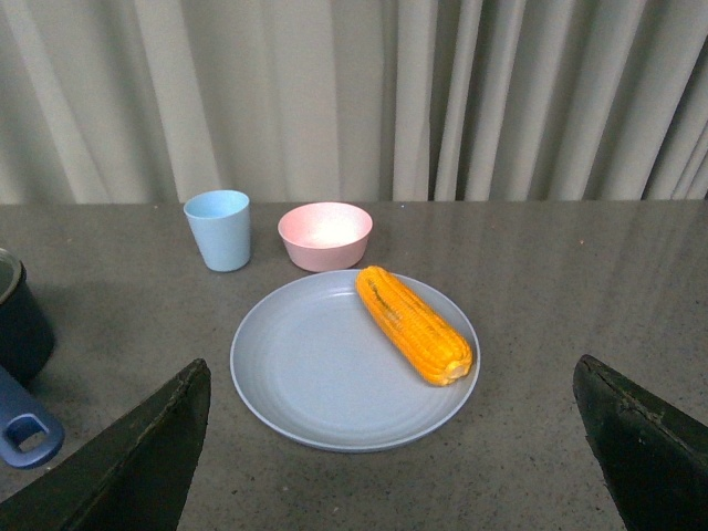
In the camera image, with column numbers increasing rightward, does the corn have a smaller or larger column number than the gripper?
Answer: larger
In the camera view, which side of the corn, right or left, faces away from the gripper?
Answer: right
